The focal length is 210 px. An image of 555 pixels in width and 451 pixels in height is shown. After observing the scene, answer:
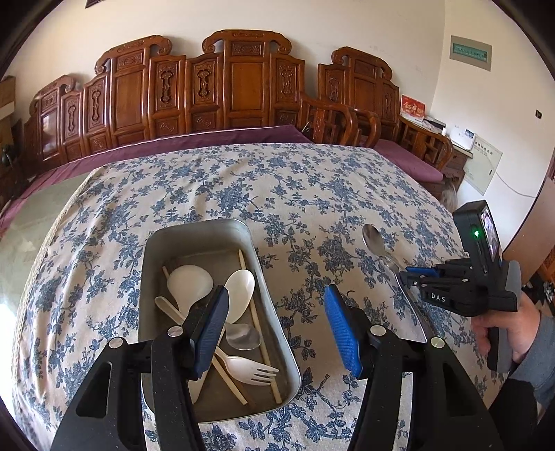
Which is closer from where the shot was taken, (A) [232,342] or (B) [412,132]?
(A) [232,342]

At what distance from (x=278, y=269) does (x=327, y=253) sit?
0.254 ft

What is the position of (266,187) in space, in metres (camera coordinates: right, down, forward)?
(-0.021, -0.098, 0.417)

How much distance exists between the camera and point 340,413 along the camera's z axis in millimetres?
145

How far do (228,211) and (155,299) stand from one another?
19.3 centimetres

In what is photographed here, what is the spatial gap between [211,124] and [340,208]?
3.324ft

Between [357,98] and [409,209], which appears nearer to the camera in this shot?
[409,209]

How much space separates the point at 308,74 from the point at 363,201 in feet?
3.78

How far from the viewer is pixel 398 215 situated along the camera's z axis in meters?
0.40

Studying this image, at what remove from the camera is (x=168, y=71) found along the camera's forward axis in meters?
0.81

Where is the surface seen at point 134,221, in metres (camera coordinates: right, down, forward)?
(-0.250, -0.025, 0.312)

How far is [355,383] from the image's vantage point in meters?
0.17

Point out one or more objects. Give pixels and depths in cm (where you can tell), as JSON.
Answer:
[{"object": "white plastic fork", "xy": [250, 371], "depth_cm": 15.5}, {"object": "small metal spoon", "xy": [242, 336], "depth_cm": 17.4}, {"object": "metal tray", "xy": [152, 263], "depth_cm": 21.5}, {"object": "wall", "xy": [347, 24]}]

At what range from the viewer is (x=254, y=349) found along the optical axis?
0.19 meters

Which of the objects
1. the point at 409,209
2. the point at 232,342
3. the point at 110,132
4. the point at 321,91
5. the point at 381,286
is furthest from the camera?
the point at 321,91

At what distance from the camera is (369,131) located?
2.597 ft

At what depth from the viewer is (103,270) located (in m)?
0.23

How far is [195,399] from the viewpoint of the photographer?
5.48 inches
